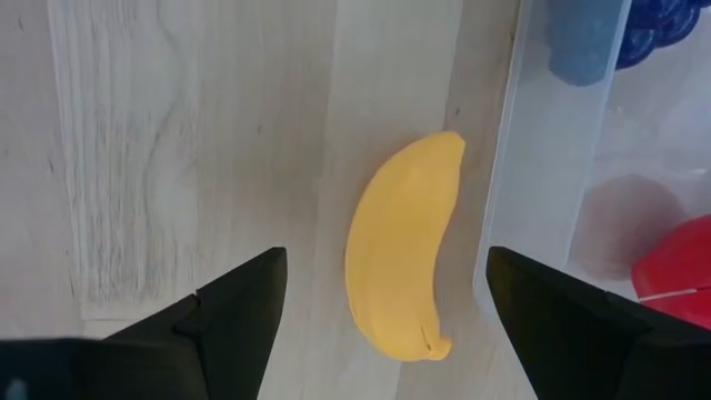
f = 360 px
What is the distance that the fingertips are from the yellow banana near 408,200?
1 inch
